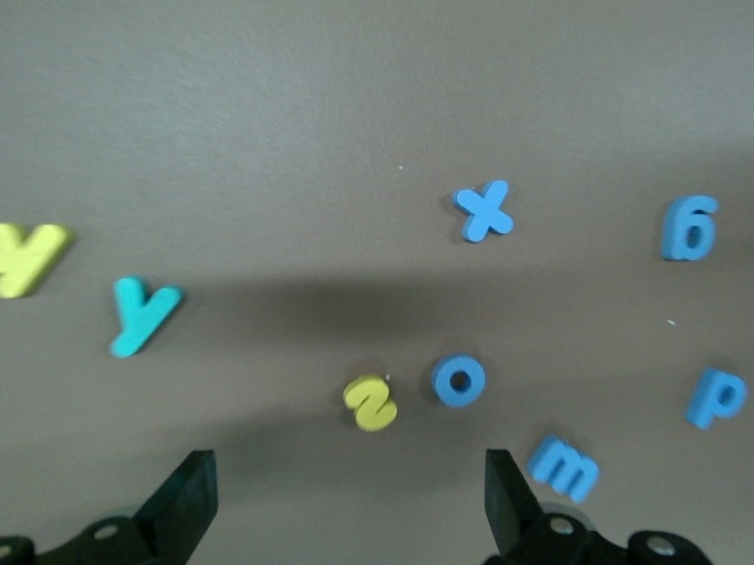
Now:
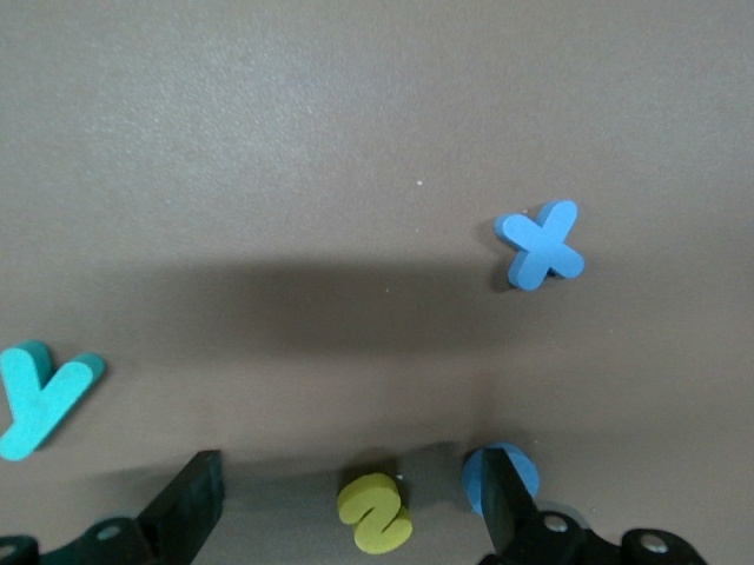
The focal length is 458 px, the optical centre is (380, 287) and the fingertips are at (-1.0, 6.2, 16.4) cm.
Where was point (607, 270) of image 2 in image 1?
[530, 229]
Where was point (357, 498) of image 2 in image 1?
[358, 388]
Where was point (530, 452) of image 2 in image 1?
[479, 358]
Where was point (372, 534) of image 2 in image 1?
[369, 416]
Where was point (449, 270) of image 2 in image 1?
[421, 228]
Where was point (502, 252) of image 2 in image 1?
[458, 216]
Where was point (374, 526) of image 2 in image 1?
[370, 410]
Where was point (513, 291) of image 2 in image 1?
[465, 243]
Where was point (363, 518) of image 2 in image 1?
[362, 403]
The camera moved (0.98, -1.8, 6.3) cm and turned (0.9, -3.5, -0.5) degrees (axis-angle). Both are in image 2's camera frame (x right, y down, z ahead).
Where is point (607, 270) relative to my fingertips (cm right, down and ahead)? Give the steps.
In image 1: (530, 229)
Lens distortion: small
Without the rotation = (530, 229) rotated by (-0.9, 3.5, 0.5) degrees = (562, 237)
Shift in x = 562 - 607 = -45 px
Pixels from centre = 562 - 380 = 182 px
Depth = (focal length · move right - pixels from centre · move ahead) / shift = (458 · 0.98 - 182 · 6.3) / (-45) = (448.84 - 1146.6) / (-45) = -697.76 / (-45) = 15.5 cm
Right of the camera = (x - centre x) · depth / focal length = (607 - 380) · 15.5 / 458 = 7.7 cm
Down from the camera = (y - centre y) · depth / focal length = (270 - 287) · 15.5 / 458 = -0.6 cm
From the fingertips = (right, down, depth) - fingertips = (7.7, -0.6, 15.5) - (-1.0, 6.2, 16.4) = (8.7, -6.8, -0.9) cm
Would the fingertips close on that exact spot? no
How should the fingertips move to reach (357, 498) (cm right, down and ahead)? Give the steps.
In image 1: (358, 388)
Lens distortion: small
Without the rotation = (358, 388) rotated by (-0.9, 3.5, 0.5) degrees = (385, 395)
Shift in y = 395 - 498 = -103 px
Pixels from centre = 395 - 287 = 108 px
Depth = (focal length · move down - pixels from centre · move ahead) / shift = (458 · (-1.8) - 108 · 6.3) / (-103) = (-824.4 - 680.4) / (-103) = -1504.8 / (-103) = 14.6 cm
Right of the camera = (x - centre x) · depth / focal length = (357 - 380) · 14.6 / 458 = -0.7 cm
Down from the camera = (y - centre y) · depth / focal length = (498 - 287) · 14.6 / 458 = 6.7 cm
From the fingertips = (right, down, depth) - fingertips = (-0.7, 6.7, 14.6) - (-1.0, 6.2, 16.4) = (0.3, 0.5, -1.8) cm
Would the fingertips close on that exact spot? yes
